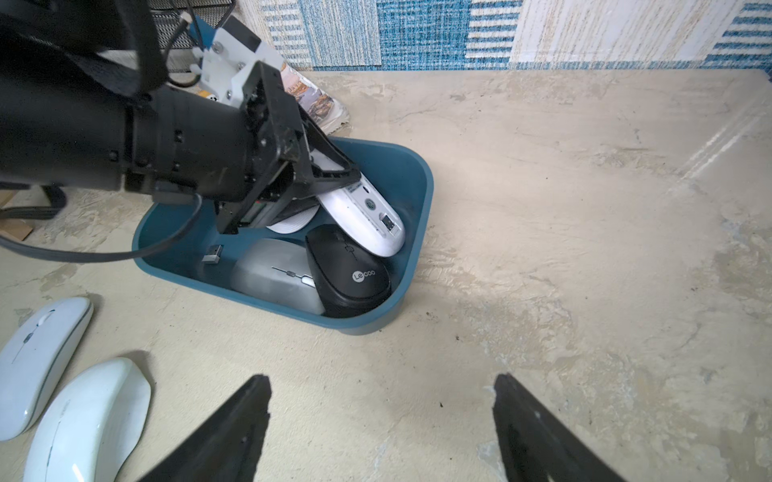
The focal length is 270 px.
Question: What's the fingertip-to-target distance if the target is the white mouse at x=366, y=217 in cm?
Answer: Approx. 15.7 centimetres.

Question: What depth would a depth sensor at the camera report for the grey mouse at x=272, y=276 in cm?
Answer: Approx. 24.1 centimetres.

Question: What forward advance puts the fingertips level with the black mouse at x=346, y=272 in cm?
Answer: Approx. 12.6 centimetres.

Question: Does the ray from the fingers go within 4.3 centimetres of the box at x=413, y=195? Yes or no?
Answer: Yes.

Question: By how much, and which way, is the grey mouse at x=272, y=276 off to the side of the gripper in cm?
Answer: Left by 9.9 centimetres.

